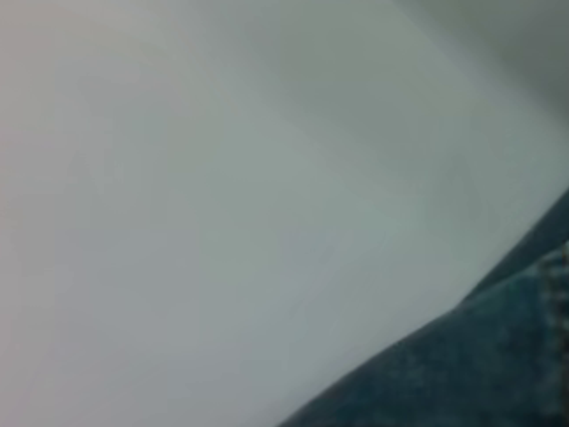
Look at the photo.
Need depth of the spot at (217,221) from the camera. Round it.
It's roughly 24 centimetres from the lens.
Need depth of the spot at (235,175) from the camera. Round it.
It's roughly 25 centimetres from the lens.
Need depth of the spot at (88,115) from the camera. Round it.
It's roughly 24 centimetres from the lens.
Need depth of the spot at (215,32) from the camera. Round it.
It's roughly 25 centimetres from the lens.
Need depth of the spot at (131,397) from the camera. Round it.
It's roughly 23 centimetres from the lens.
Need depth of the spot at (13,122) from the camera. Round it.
It's roughly 23 centimetres from the lens.
